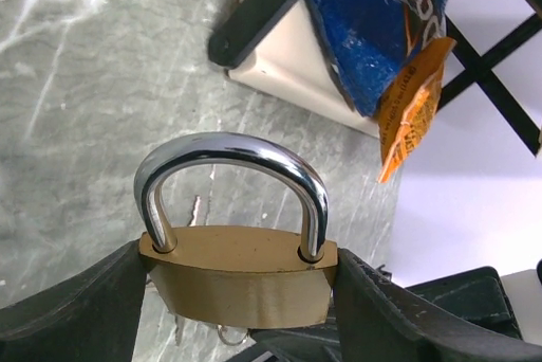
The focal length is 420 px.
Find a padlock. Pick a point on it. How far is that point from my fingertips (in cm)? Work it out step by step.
Where the fingertips would meet: pixel (242, 254), depth ≈ 14.9 cm
Padlock: pixel (237, 276), depth ≈ 12.2 cm
Forward = object depth - fingertip depth = 12.2 - 14.9 = -2.7 cm
Right of the fingertips ≈ 0.0 cm
Down from the fingertips ≈ 0.3 cm
Straight-line distance = √(forward² + right² + down²) = √((-2.7)² + 0.0² + 0.3²) = 2.7 cm
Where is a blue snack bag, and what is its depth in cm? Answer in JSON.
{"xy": [378, 1], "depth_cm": 34.6}
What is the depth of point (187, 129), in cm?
27.9
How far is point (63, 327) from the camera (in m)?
0.082
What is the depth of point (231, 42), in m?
0.268
